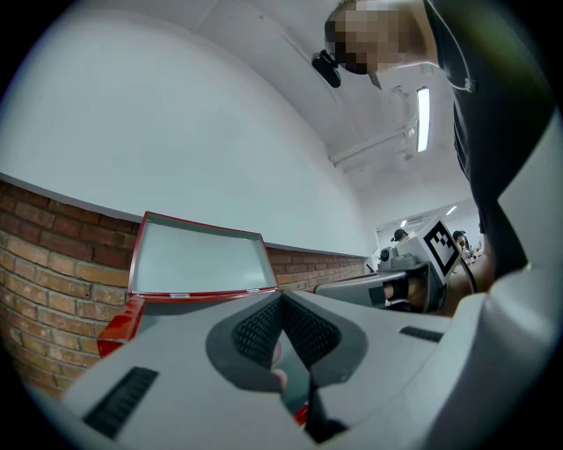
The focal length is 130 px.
Please tell me the depth of the spot at [378, 156] as seen from the camera.
[A] 2.15 m [B] 1.24 m [C] 0.71 m
Answer: A
Which is at a greater distance from the camera, the spot at [353, 273] or the raised lid near [197, 260]?
[A] the spot at [353, 273] [B] the raised lid near [197, 260]
Answer: A
Range to the spot at [398, 182]?
[A] 1.70 m [B] 2.63 m
Answer: B
Say the depth of the spot at [399, 219].
[A] 2.49 m [B] 0.59 m [C] 1.22 m
Answer: A
What depth does the camera see the spot at [339, 232] at?
[A] 0.61 m [B] 0.29 m [C] 2.78 m [D] 1.30 m
Answer: D
